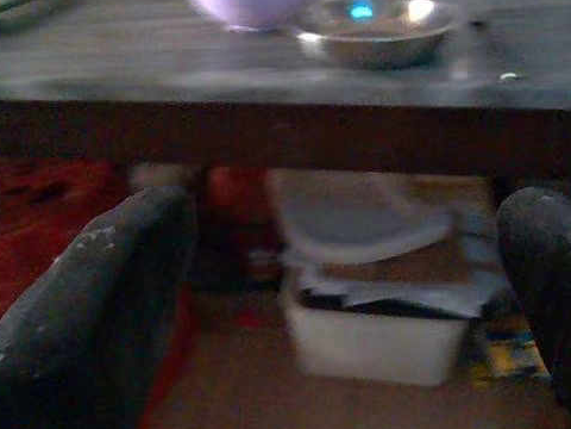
- point x=325, y=308 observed depth: 817 mm
- which farther point x=322, y=329 vs point x=225, y=63: point x=322, y=329
- viewer distance to point x=120, y=414: 71 mm
- point x=93, y=89 z distance from camera: 372 mm
- point x=274, y=259 vs point x=126, y=272 depth delta: 978 mm
- straight-line distance point x=274, y=259 to point x=120, y=414: 980 mm
